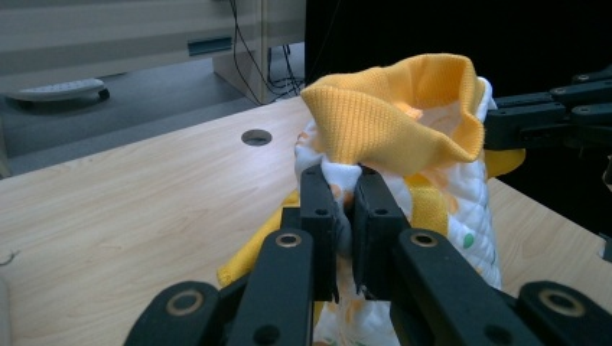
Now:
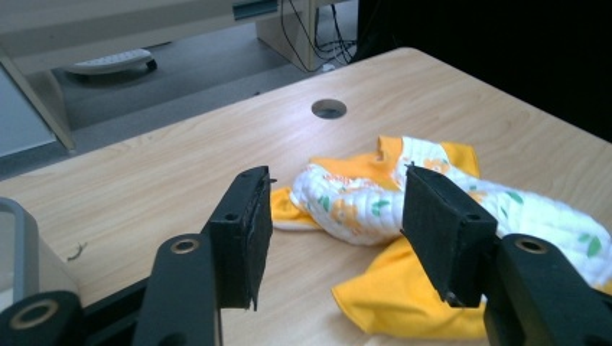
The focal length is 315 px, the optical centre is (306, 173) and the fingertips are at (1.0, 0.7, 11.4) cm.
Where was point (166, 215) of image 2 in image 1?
[99, 226]
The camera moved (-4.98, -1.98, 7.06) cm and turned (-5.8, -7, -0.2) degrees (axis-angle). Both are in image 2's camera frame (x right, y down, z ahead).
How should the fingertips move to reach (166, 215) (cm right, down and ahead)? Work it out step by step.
Match in image 1: (99, 226)
Lens distortion: small
Corrected for the turn = (99, 226) rotated by (5.8, 7, 0.2) degrees = (152, 191)
Shift in y = 191 - 215 = -24 px
Pixels from centre = 191 - 173 = 18 px
Depth = (focal length · move down - pixels from centre · move ahead) / shift = (315 · (-1.98) - 18 · 7.06) / (-24) = (-623.7 - 127.08) / (-24) = -750.78 / (-24) = 31.3 cm
Right of the camera = (x - centre x) · depth / focal length = (166 - 306) · 31.3 / 315 = -13.9 cm
Down from the camera = (y - centre y) · depth / focal length = (215 - 173) · 31.3 / 315 = 4.2 cm
Offset = (right, down, depth) - fingertips = (-13.9, 4.2, 31.3) - (1.0, 0.7, 11.4) = (-14.9, 3.5, 19.9) cm
Between the fingers? no
